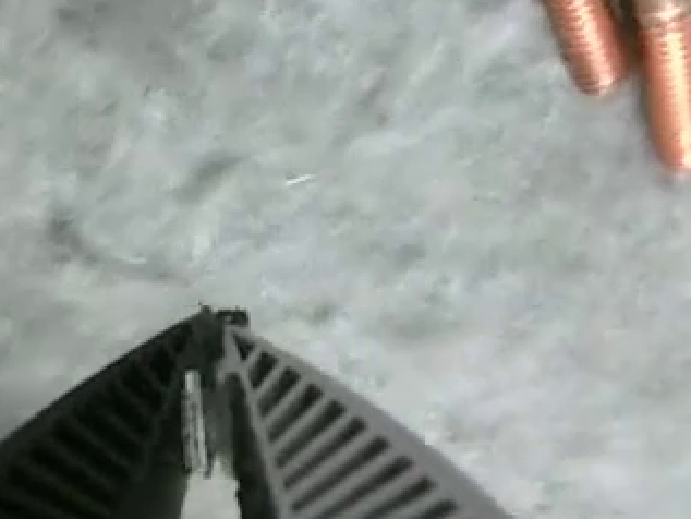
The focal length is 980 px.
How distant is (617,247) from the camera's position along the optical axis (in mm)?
179

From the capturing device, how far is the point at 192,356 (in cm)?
12.4

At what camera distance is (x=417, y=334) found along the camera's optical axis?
0.18m

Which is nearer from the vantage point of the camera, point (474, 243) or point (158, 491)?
point (158, 491)

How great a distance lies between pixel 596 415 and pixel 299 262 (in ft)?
0.21

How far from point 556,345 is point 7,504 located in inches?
4.60

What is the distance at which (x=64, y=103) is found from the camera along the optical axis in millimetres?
160

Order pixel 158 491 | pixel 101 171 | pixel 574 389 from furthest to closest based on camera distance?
pixel 574 389 → pixel 101 171 → pixel 158 491

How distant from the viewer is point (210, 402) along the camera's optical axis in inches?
4.75

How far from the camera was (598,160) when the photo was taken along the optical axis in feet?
0.56

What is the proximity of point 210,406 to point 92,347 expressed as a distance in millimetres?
69

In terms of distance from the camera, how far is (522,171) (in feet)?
0.56

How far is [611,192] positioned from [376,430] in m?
0.08

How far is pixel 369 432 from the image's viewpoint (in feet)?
0.35

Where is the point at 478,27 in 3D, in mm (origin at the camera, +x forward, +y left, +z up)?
(159, -21, 37)

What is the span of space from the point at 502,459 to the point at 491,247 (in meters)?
0.05

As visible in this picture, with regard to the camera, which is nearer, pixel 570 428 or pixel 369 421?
pixel 369 421

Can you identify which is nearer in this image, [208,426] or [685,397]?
[208,426]

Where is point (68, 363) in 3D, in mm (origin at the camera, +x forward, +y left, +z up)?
(183, 52, -20)

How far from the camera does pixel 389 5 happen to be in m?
0.16

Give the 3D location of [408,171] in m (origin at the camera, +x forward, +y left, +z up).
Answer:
(0.170, -0.011, 0.015)

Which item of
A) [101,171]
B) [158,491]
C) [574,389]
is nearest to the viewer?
[158,491]
